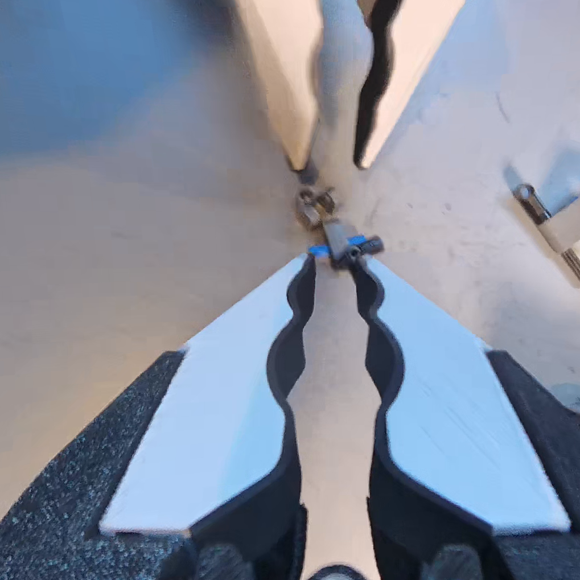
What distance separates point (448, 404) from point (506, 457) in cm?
1.3

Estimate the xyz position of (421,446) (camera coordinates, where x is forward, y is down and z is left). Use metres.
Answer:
(0.072, 0.026, -0.022)

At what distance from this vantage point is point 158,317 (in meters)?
0.183

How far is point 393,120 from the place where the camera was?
0.534ft

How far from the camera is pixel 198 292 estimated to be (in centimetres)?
18.6

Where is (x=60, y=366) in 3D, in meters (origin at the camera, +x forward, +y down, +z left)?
(0.178, 0.029, 0.082)

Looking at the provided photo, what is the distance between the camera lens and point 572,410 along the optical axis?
0.499ft

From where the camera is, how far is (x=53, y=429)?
0.174 meters

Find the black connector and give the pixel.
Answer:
(374,245)

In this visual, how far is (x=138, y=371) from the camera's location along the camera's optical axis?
7.05 inches

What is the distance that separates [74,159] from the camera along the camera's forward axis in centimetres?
19.1

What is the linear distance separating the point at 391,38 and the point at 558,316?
137mm

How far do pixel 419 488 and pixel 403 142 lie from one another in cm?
17.1

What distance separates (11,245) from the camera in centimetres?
18.4
